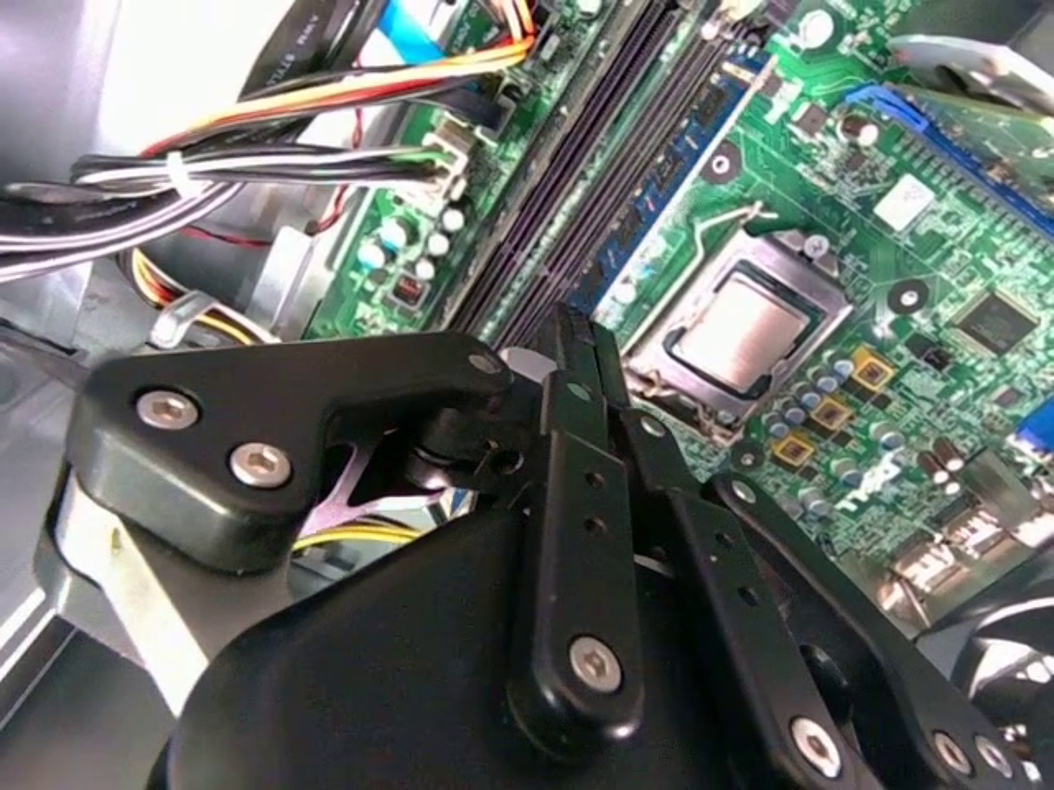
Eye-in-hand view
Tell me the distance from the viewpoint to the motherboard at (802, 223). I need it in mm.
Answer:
191 mm
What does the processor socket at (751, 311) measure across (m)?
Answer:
0.058 m
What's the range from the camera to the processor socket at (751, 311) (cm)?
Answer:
20.0 cm
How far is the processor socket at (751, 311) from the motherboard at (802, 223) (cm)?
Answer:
2.9 cm
